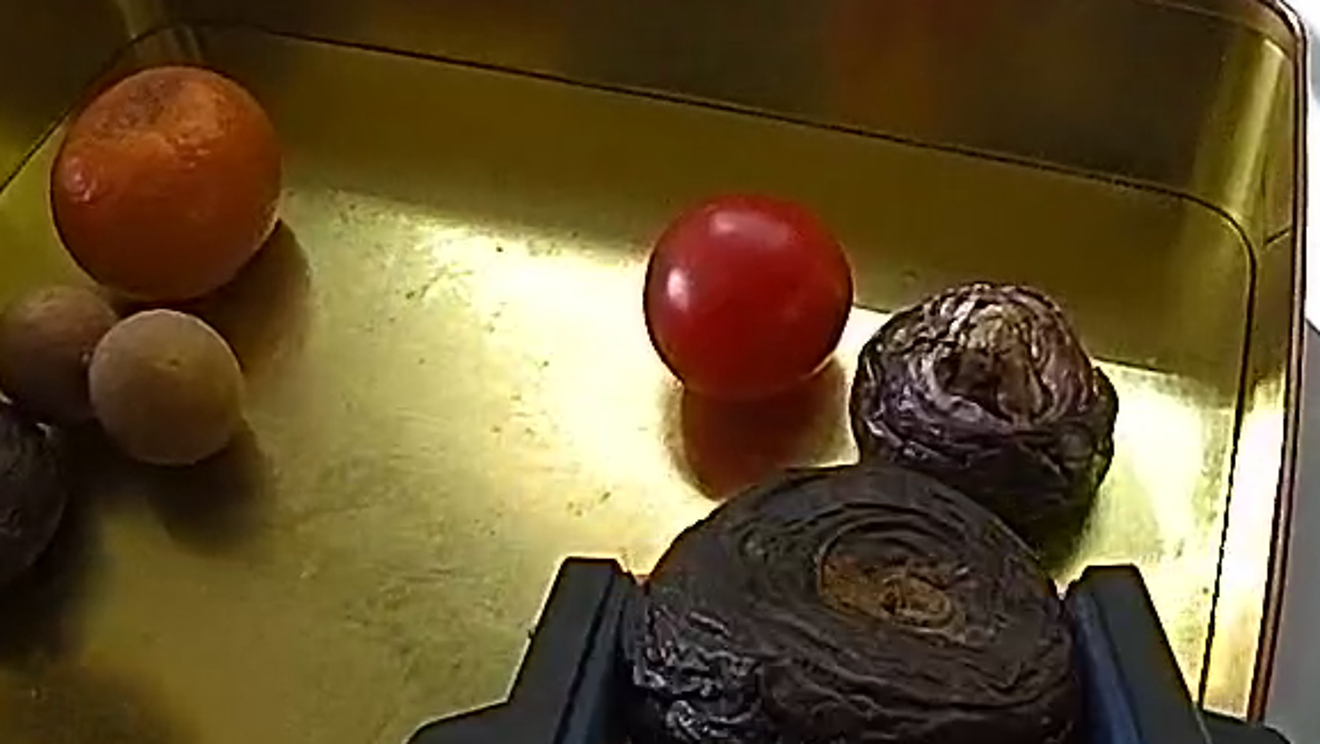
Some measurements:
The physical width of the cherry tomato at (x=746, y=294) comes out to 0.030 metres.
Comparing the cherry tomato at (x=746, y=294) and the wrinkled dark fruit at (x=849, y=655), the smaller distance from the camera belongs to the wrinkled dark fruit.
